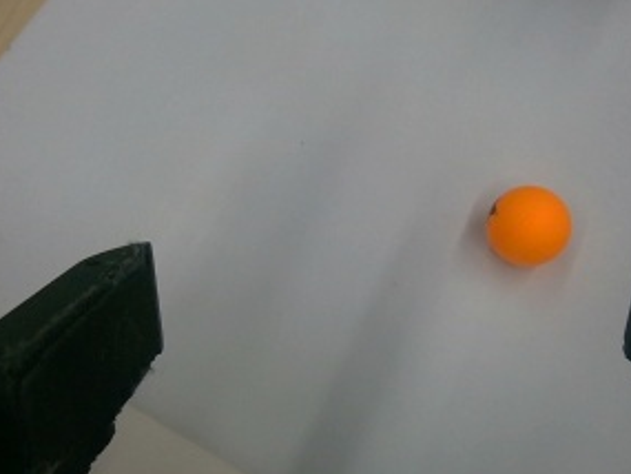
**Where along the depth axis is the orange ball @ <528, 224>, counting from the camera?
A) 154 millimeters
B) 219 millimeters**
B

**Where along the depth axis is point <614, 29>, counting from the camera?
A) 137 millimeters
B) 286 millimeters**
B

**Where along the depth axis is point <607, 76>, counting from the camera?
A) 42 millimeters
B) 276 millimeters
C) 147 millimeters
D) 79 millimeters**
B

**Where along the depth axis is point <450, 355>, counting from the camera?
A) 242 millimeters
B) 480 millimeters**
A

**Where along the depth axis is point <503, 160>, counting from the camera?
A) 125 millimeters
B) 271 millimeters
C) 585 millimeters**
B

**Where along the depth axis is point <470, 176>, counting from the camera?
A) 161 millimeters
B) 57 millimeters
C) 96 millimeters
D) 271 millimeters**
D

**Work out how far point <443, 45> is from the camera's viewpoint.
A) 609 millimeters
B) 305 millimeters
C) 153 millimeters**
B

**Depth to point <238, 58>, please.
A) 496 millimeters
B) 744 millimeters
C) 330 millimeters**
C

